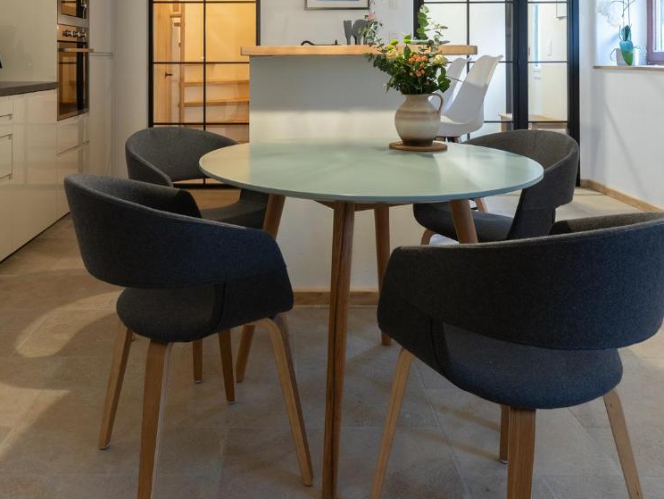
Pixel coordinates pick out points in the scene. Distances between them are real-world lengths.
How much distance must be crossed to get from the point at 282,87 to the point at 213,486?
2057mm

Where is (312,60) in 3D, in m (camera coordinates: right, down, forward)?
(-0.09, -0.86, 3.51)

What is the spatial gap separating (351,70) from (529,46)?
4.12 metres

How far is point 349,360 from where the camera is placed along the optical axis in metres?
2.89

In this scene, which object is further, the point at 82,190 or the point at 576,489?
the point at 576,489

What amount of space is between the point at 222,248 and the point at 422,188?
0.48 metres

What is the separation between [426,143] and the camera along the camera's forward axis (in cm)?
260

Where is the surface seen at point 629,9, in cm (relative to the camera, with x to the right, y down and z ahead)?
(256, -207, 673)

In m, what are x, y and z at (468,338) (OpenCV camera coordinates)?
(0.29, 0.19, 1.64)

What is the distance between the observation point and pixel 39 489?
1.91 meters

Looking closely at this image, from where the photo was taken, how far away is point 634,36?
6.73m

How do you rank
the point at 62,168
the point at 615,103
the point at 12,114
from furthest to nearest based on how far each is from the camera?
the point at 615,103
the point at 62,168
the point at 12,114

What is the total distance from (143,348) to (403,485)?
1392 millimetres

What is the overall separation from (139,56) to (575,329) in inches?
254

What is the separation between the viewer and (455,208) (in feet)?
7.48

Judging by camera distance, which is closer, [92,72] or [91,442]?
[91,442]

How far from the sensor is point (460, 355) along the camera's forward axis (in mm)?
1543

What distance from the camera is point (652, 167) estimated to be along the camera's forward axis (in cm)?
582

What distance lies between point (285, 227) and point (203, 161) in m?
1.35

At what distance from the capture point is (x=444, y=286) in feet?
4.63

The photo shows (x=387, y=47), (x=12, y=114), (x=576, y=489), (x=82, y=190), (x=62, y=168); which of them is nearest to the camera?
(x=82, y=190)

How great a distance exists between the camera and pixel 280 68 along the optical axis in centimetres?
351

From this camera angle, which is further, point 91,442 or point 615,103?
point 615,103
